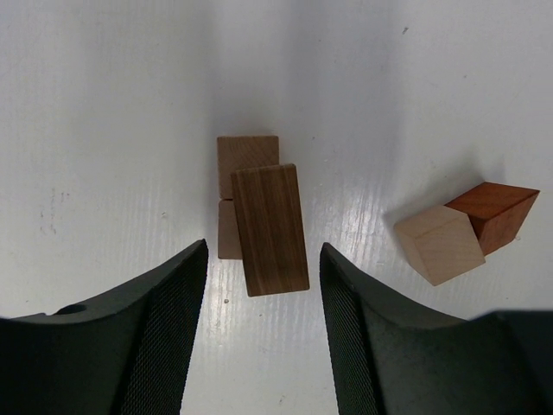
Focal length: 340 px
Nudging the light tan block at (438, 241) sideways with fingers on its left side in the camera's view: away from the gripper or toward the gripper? away from the gripper
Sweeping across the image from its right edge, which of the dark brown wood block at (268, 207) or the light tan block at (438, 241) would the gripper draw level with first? the light tan block
